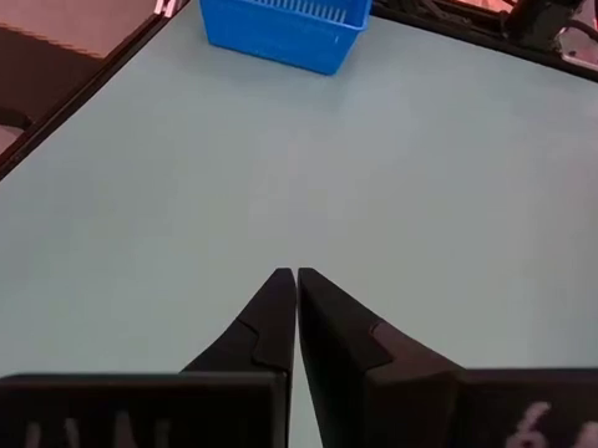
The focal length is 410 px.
**I'm trying to tell which is farther from the camera, the spot at (x=268, y=128) or the spot at (x=414, y=342).**
the spot at (x=268, y=128)

**whether the spot at (x=454, y=123) is farther from the viewer than the spot at (x=136, y=87)
Reply YES or NO.**
YES

**What's the depth of the spot at (x=502, y=268) in this frame? I need it in mm.**
291 mm

